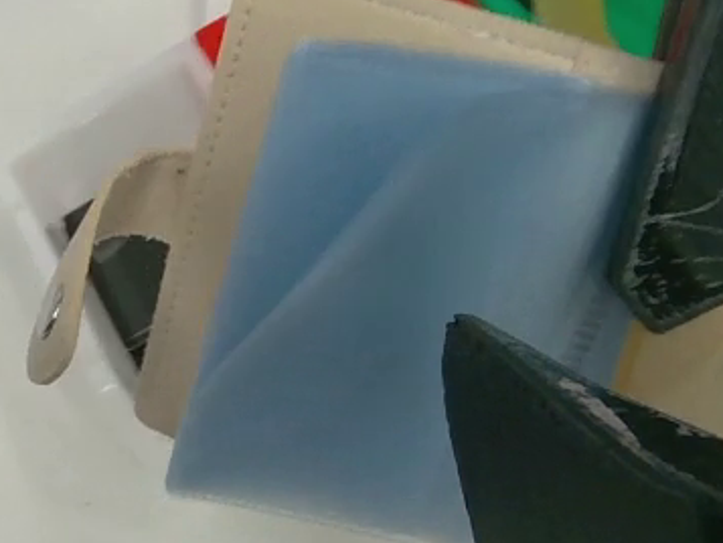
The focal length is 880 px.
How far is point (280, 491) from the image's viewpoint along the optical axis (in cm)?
16.2

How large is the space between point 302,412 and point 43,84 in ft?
1.402

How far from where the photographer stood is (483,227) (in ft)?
0.473

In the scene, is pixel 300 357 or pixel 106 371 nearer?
pixel 300 357

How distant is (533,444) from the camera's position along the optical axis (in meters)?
0.115

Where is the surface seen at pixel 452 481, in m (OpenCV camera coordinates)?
(0.015, 0.037, 0.162)

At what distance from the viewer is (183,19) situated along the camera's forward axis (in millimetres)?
525

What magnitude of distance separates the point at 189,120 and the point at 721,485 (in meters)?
0.402

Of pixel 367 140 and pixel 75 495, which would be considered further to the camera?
pixel 75 495

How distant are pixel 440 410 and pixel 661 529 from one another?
71 millimetres

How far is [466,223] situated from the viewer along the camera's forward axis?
0.471 ft

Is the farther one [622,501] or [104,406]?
[104,406]

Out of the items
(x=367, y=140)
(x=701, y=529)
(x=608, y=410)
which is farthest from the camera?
(x=367, y=140)

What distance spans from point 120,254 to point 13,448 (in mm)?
114

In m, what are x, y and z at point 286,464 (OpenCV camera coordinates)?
(-0.014, 0.035, 0.160)

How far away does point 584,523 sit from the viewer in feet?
0.334

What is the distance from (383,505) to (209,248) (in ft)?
0.187

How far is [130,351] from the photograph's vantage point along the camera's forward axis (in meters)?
0.434

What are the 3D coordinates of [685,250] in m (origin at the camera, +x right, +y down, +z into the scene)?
(0.050, -0.004, 0.151)

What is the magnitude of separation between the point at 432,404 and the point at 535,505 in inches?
1.67

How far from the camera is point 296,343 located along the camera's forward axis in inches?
5.88

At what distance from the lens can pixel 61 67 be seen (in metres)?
0.518

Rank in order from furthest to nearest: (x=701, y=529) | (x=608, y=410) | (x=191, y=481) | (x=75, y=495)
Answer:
(x=75, y=495) > (x=191, y=481) > (x=608, y=410) > (x=701, y=529)
